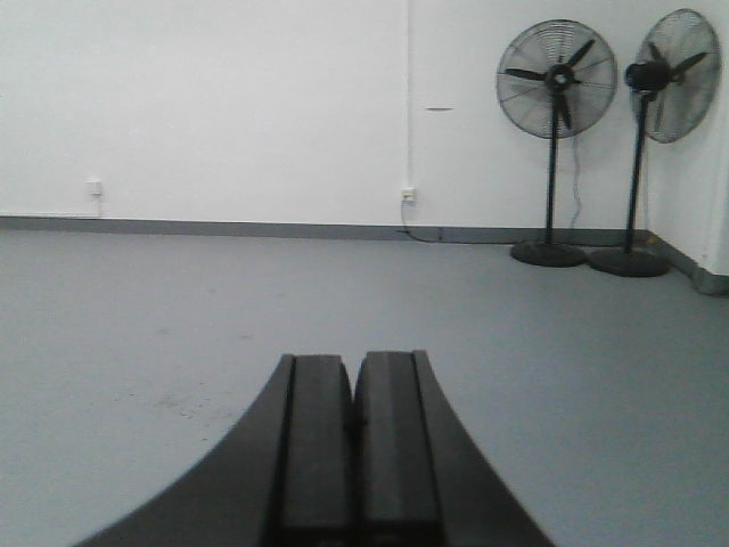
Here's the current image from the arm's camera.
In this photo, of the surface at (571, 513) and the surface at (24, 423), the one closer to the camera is the surface at (571, 513).
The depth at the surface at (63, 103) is three hundred sixty centimetres.
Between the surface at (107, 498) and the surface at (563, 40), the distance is two hundred ninety-four centimetres.
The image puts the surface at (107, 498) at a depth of one hundred forty-one centimetres.
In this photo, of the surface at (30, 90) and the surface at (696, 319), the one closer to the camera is the surface at (696, 319).
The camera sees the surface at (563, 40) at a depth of three hundred three centimetres.
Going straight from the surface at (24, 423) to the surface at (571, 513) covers one hundred fifty-seven centimetres.
